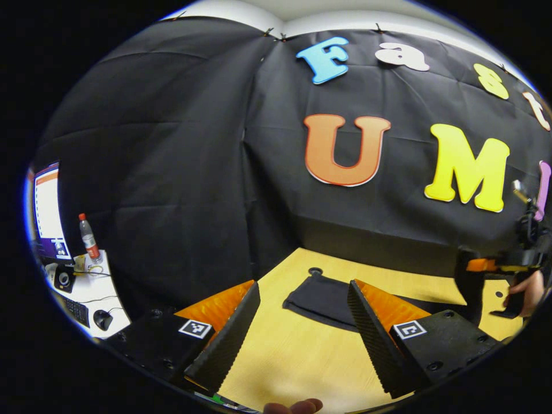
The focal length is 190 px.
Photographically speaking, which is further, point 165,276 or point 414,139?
point 165,276

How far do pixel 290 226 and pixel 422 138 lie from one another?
621mm

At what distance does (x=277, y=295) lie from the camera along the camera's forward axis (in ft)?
1.663

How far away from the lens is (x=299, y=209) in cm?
69.1

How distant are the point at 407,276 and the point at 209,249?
2.633ft

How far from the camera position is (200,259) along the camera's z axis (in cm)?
70.7

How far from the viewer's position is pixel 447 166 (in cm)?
36.3

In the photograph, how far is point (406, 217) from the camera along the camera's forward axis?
475 mm

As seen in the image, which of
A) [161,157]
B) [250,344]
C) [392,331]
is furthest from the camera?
[161,157]

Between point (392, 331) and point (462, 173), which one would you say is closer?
point (392, 331)

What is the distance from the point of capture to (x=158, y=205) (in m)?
0.570

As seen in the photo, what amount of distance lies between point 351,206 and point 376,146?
243 millimetres

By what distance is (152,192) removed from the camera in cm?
54.7

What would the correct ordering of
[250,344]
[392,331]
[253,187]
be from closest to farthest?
[392,331] → [250,344] → [253,187]

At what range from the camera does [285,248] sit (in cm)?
81.1

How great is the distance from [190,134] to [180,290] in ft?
2.387

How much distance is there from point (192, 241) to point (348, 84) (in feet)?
2.946

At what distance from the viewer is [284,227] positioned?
2.534 feet

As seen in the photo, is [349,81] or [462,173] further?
[349,81]

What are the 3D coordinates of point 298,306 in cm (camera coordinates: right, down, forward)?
(5.0, 31.6, 44.6)

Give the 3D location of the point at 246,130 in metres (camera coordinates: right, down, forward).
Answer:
(-0.132, -0.354, 0.698)

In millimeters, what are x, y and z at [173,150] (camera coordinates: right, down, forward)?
(-373, -225, 556)

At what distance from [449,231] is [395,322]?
583 millimetres
